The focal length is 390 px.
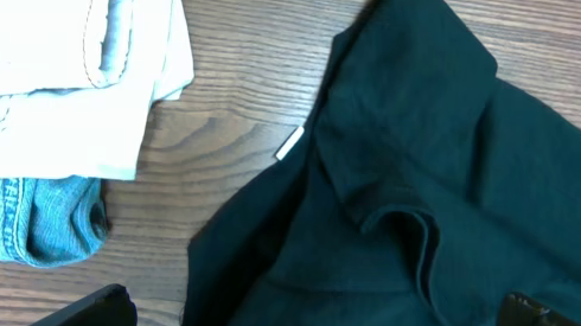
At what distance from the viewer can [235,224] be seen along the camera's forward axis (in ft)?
0.821

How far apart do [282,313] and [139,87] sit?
0.159 m

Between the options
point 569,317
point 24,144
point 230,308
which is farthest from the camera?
point 569,317

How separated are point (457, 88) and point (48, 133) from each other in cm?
24.5

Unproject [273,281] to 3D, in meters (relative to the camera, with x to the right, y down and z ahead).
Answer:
(-0.010, 0.074, 0.241)

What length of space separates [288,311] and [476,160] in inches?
6.41

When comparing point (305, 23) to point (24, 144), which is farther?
point (305, 23)

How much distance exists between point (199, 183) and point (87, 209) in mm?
65

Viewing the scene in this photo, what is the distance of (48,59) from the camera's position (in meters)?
0.196

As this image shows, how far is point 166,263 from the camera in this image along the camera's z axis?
0.833ft

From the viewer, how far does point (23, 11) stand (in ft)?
0.643

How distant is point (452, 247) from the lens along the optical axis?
0.837ft

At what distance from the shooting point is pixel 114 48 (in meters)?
0.217

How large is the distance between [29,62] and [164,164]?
0.089 m

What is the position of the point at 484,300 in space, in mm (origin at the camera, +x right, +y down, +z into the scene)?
(134, 95, 255)

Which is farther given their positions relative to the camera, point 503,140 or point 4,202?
point 503,140

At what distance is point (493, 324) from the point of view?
0.840 ft

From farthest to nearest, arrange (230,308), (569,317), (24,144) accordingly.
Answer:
(569,317) → (230,308) → (24,144)

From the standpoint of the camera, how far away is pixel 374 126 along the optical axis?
257 mm

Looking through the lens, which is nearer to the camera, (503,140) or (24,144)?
(24,144)

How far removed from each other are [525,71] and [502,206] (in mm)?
99

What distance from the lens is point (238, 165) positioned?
10.11 inches

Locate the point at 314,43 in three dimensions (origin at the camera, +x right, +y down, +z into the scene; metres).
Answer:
(0.017, -0.080, 0.260)
